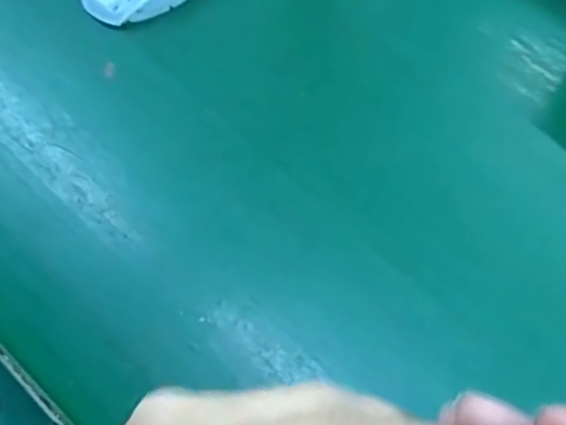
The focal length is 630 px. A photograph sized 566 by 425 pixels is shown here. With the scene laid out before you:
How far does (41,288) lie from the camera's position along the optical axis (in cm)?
34.8

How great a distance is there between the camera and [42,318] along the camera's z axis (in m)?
0.34

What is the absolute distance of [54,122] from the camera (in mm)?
383

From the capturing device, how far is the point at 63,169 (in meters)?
0.37

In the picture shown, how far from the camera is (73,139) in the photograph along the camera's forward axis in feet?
1.24

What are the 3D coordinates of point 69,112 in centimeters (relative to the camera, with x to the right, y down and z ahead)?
(-12.7, -5.7, 38.4)

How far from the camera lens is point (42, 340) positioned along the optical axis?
0.34 meters

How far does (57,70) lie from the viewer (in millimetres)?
400

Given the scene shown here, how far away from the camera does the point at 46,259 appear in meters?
0.35

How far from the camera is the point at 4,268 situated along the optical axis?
0.35 m

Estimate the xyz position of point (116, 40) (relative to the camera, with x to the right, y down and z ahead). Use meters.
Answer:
(-0.102, -0.103, 0.403)

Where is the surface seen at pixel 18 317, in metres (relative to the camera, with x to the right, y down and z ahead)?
(-0.145, 0.059, 0.342)
